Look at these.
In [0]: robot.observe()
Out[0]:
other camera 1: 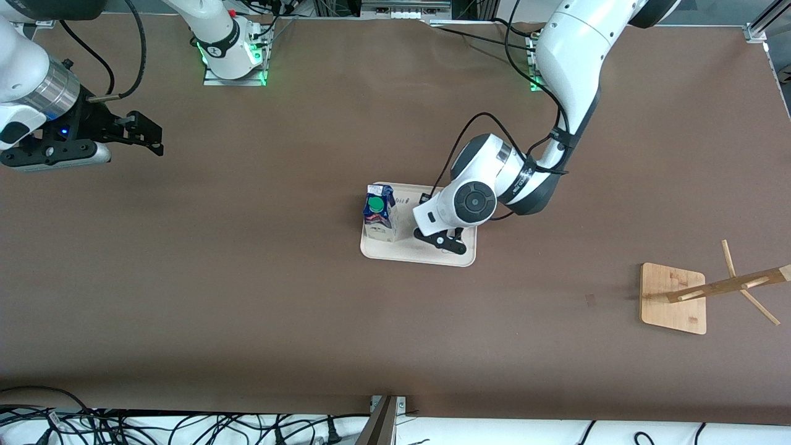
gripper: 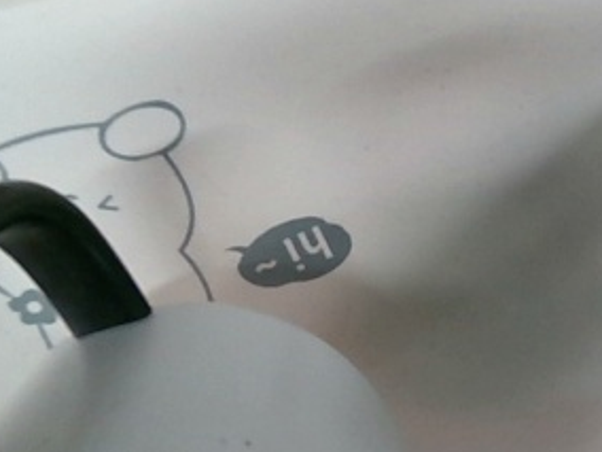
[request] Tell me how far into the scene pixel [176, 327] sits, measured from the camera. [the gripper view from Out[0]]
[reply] about 0.157 meters
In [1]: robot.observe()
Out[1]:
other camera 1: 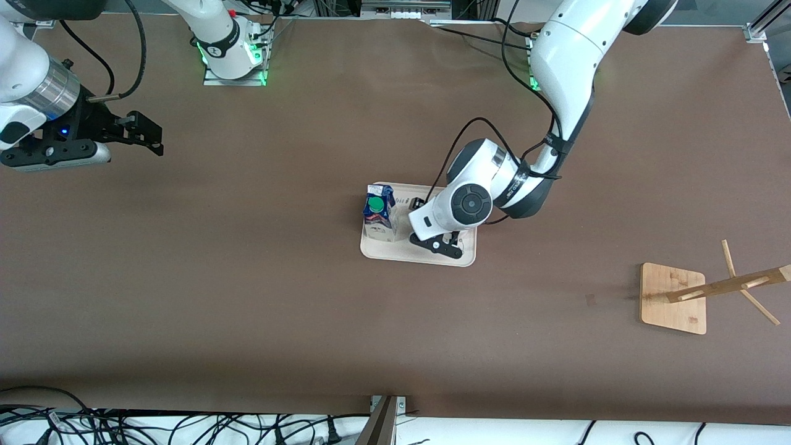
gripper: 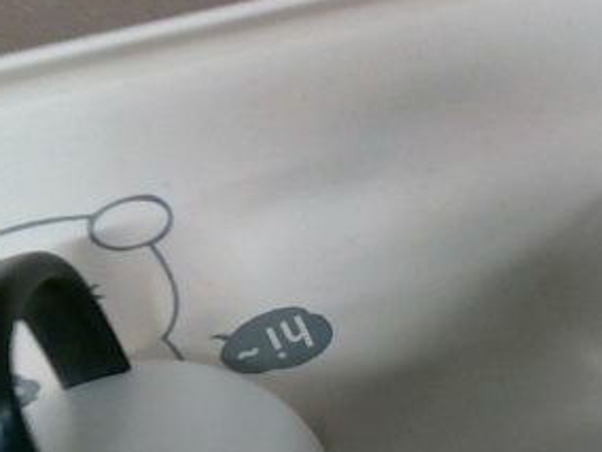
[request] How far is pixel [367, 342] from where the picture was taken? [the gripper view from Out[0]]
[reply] about 0.214 meters
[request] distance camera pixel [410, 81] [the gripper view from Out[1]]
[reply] about 0.194 meters
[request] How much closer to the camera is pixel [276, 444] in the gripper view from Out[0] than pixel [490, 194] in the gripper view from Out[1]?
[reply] 0.068 meters
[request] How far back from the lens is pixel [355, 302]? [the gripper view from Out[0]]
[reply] about 0.211 meters
